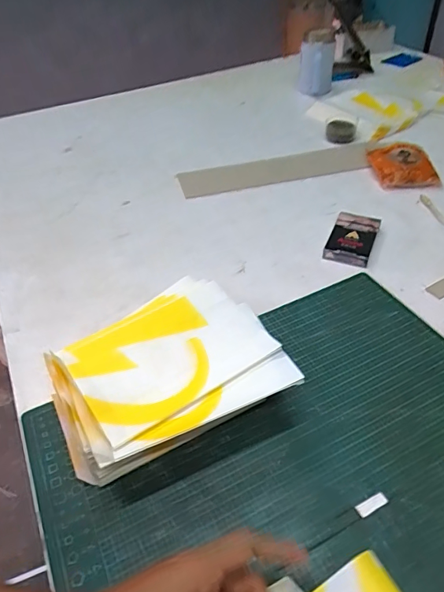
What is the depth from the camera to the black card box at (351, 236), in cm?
62.0
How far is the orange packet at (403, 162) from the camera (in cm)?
74.4
